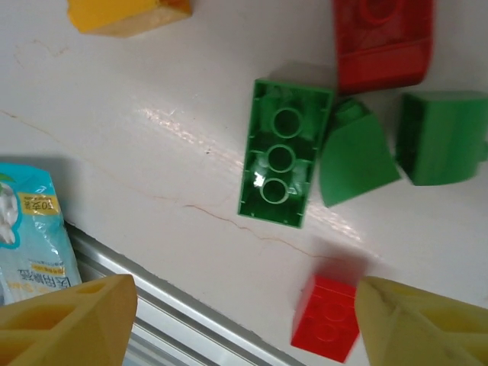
For the green brick at [280, 164], give the up-or-down offset from the gripper's boresight in the wrist image. I need it in centimetres. Tell me briefly. 2 centimeters up.
how far forward along the gripper's axis is the green brick at [280, 164] relative to the finger tips
I need it in centimetres. Tell me briefly. About 6 centimeters.
